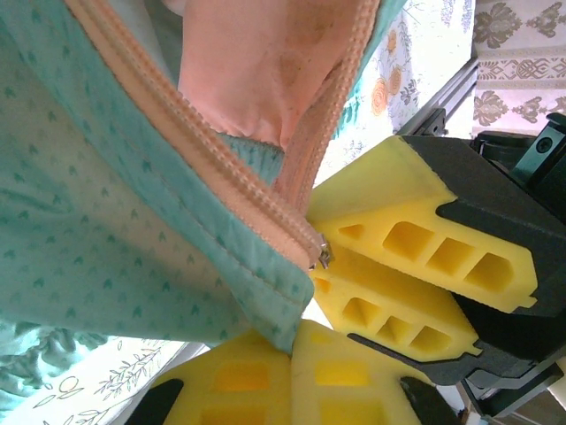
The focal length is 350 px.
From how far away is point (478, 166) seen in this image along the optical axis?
0.329 ft

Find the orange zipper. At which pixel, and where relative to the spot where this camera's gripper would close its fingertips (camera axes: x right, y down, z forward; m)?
[221, 168], offset (-0.014, -0.043, -0.028)

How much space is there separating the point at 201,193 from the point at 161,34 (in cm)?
11.7

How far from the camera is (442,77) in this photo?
47.5cm

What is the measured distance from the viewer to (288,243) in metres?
0.074

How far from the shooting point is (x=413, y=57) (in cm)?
37.8

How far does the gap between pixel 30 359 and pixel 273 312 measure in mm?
120

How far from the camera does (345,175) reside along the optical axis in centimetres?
10.0

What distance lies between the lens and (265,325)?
0.075m

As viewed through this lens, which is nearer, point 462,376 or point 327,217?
point 327,217

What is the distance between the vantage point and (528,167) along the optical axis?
11.7 centimetres

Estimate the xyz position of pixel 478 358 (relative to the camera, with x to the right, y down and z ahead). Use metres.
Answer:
(0.060, 0.045, 0.107)

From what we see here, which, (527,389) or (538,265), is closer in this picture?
(538,265)

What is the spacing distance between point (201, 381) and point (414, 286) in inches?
2.86

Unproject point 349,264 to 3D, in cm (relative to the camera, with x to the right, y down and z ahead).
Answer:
(2.0, 1.6, 10.6)

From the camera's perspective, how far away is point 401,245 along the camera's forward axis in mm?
91

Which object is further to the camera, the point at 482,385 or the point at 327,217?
the point at 482,385

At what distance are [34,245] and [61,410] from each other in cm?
8.5
